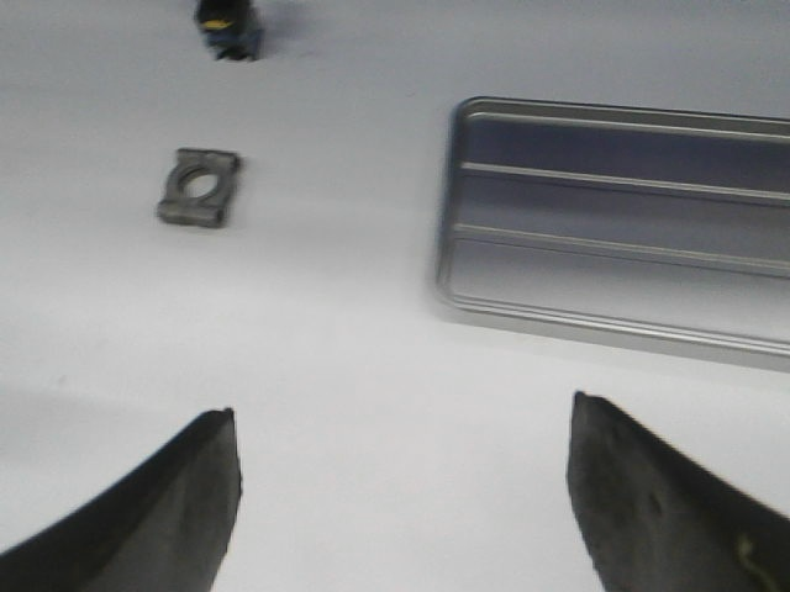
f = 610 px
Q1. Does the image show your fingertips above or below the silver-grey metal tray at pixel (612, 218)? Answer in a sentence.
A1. In the image, the fingertips are below the silver-grey metal tray at pixel (612, 218).

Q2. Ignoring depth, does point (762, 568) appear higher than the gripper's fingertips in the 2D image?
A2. No.

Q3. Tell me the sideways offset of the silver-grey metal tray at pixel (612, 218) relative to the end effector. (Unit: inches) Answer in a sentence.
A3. The lateral offset of the silver-grey metal tray at pixel (612, 218) from the gripper fingertips is 4.7 in to the right.

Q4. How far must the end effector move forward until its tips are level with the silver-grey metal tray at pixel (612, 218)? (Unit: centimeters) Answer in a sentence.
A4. Projected onto the approach axis, the distance from the fingertips to the silver-grey metal tray at pixel (612, 218) comes to 23.9 cm.

